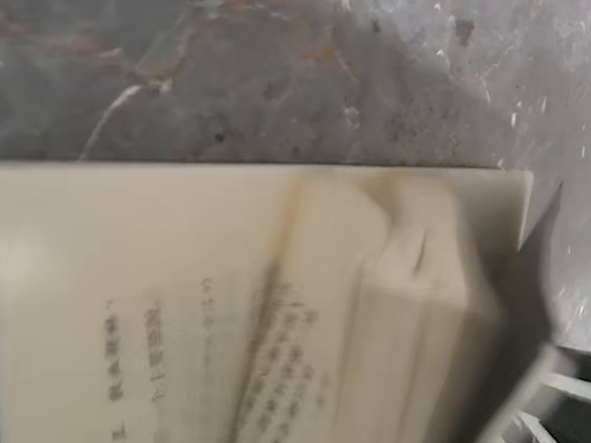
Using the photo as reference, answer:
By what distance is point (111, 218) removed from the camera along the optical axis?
0.361ft

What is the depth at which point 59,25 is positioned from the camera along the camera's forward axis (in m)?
0.099

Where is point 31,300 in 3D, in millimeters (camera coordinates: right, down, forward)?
(-42, 12, 100)

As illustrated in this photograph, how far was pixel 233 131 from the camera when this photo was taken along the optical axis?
0.130 m

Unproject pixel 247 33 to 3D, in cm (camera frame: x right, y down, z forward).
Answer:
(-0.9, -3.5, 12.9)

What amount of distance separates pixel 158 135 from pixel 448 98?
0.116 meters

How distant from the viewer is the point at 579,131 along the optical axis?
13.05 inches

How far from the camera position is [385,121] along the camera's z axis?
0.174m

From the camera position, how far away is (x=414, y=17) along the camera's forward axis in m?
0.178

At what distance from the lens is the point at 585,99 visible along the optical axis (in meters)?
0.327

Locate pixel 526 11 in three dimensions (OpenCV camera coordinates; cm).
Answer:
(9.1, -7.5, 24.2)

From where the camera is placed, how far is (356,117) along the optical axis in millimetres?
164

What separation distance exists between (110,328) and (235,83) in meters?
0.052

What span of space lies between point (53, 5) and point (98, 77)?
0.039 ft

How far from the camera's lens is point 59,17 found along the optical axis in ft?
0.324
